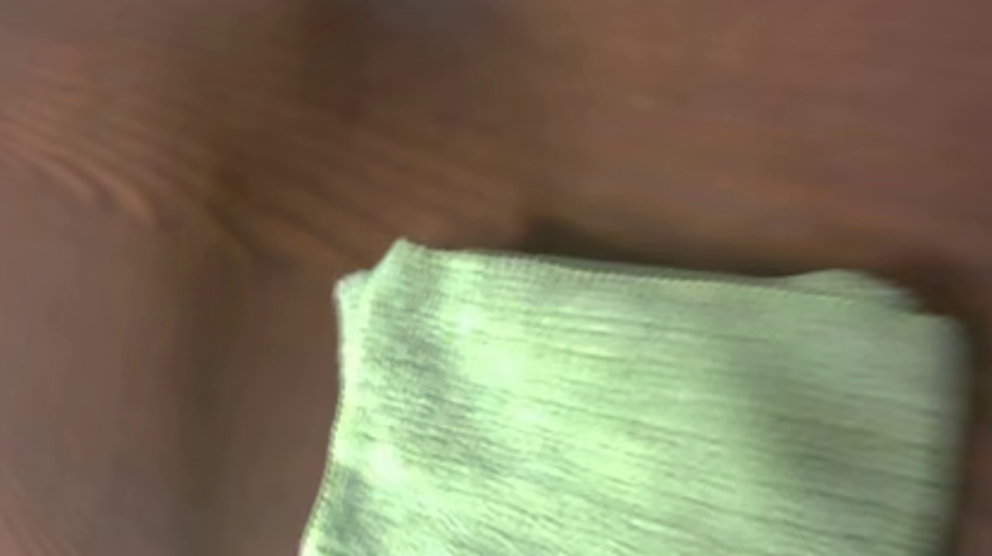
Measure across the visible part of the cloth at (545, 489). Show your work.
Actual span ≈ 14.8 cm
Endpoints: (328, 462), (942, 541)
Apparent span = sqrt((942 - 328)^2 + (541 - 462)^2) = 619 px
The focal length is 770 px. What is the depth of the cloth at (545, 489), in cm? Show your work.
Distance from the camera = focal length * actual span / apparent span = 770 * 14.8 / 619 = 18.4 cm
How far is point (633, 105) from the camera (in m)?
0.240
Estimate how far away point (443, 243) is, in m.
0.272
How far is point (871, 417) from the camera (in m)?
0.158
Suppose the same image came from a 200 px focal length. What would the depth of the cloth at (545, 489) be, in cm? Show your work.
Distance from the camera = focal length * actual span / apparent span = 200 * 14.8 / 619 = 4.8 cm
